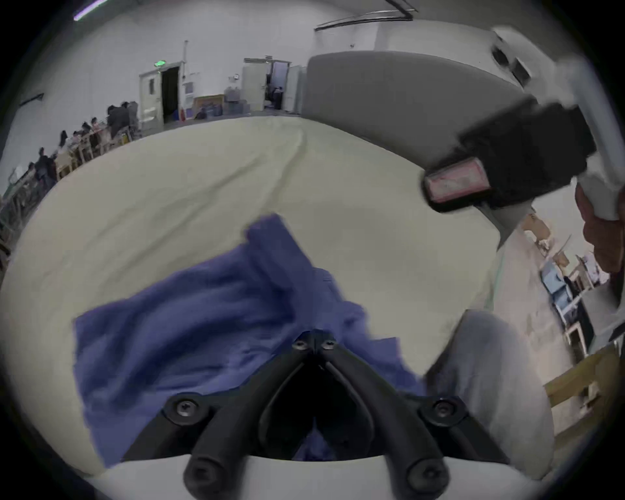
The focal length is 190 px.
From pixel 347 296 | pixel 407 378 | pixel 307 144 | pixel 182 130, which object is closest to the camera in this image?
pixel 407 378

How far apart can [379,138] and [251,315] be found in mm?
899

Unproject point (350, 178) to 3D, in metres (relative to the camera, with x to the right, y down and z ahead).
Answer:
(0.086, -0.166, 0.402)

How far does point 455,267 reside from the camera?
26.0 centimetres

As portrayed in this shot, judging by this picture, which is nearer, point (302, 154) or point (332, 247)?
point (332, 247)

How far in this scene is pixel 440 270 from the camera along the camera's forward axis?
0.247 metres

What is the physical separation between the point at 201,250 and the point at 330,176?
1.007ft

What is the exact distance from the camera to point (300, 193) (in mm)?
322

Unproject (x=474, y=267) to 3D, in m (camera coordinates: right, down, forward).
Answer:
(0.315, 0.033, 0.271)

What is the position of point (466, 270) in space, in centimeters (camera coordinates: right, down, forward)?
(28.0, 3.5, 26.1)

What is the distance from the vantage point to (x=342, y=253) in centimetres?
23.6

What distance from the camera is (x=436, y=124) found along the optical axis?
480mm

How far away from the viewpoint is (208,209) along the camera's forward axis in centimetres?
25.5

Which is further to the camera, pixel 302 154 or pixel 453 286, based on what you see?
pixel 302 154

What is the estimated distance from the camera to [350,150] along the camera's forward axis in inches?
23.10

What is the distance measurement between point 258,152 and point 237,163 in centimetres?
9.8

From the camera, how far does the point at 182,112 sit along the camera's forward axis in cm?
381.8

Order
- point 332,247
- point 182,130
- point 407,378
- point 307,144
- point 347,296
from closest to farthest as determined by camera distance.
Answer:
point 407,378
point 347,296
point 332,247
point 307,144
point 182,130

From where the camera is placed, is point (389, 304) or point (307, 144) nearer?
point (389, 304)

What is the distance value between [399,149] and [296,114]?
6390mm

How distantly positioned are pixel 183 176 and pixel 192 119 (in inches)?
255.74

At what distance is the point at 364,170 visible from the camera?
45.9cm

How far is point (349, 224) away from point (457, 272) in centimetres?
20.7
